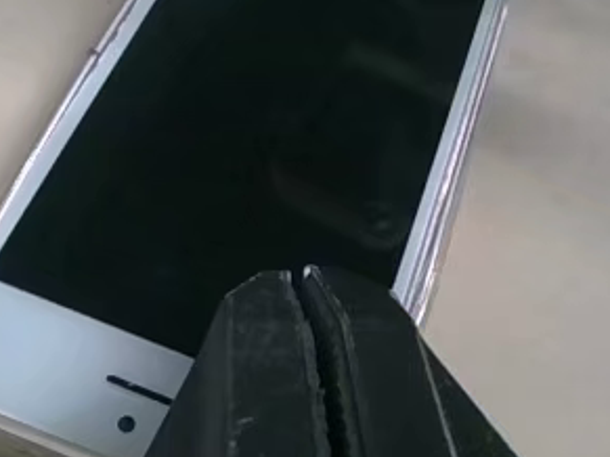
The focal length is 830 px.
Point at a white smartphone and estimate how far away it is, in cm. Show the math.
Pixel: (269, 114)
Opposite edges: (82, 71), (430, 281)
Apparent size = sqrt((430 - 82)**2 + (281 - 71)**2) = 406 px
Real size ~ 6.1 cm
Depth = focal length * real size / apparent size = 830 * 6.1 / 406 = 12.5 cm
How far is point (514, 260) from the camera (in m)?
0.122
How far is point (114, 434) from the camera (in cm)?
9.8
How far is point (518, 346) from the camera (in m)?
0.114
